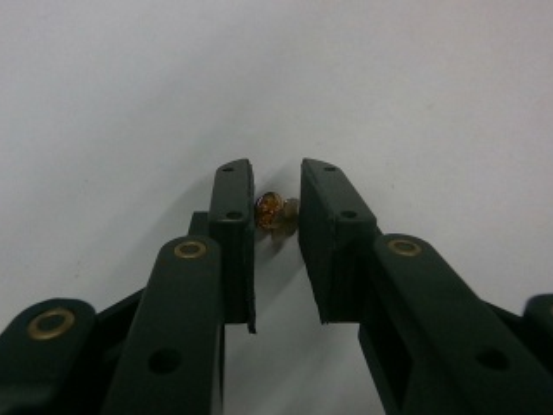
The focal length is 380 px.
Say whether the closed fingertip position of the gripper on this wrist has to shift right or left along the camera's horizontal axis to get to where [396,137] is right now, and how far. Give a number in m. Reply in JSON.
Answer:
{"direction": "right", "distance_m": 0.035}

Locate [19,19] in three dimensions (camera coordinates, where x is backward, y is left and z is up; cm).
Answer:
(-12.0, 8.6, 6.3)

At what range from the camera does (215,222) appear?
78 mm

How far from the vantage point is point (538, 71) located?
12.3cm

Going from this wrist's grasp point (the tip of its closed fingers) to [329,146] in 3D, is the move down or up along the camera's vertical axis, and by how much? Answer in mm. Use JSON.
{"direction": "up", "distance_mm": 21}

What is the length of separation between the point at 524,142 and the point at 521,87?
1.8 centimetres

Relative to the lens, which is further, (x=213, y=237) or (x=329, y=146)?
(x=329, y=146)

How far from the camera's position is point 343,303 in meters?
0.084

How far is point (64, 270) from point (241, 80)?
8.0cm

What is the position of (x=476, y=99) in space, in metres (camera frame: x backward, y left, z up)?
(-0.121, -0.062, 0.034)

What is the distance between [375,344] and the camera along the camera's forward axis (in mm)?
77

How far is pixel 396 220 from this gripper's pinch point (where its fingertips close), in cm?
3.4

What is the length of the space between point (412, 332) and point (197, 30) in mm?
109

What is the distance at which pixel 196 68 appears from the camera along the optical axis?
0.391 ft

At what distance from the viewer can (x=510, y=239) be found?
115 mm

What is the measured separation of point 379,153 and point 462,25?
2.02 inches

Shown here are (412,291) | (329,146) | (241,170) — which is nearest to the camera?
(412,291)

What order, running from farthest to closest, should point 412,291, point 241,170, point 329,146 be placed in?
point 329,146 → point 241,170 → point 412,291

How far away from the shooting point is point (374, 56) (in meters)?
0.122

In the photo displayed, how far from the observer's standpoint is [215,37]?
0.121 m

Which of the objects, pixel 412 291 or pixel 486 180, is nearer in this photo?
pixel 412 291

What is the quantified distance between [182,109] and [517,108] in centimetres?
10.4

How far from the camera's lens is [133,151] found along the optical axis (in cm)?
11.5

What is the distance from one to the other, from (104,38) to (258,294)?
3.80 inches

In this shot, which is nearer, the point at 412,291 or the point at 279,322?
the point at 412,291

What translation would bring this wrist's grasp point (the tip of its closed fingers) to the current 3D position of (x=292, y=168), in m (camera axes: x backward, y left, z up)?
(-0.004, -0.003, 0.014)

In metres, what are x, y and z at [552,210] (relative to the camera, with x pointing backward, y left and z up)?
(-0.117, -0.082, -0.001)
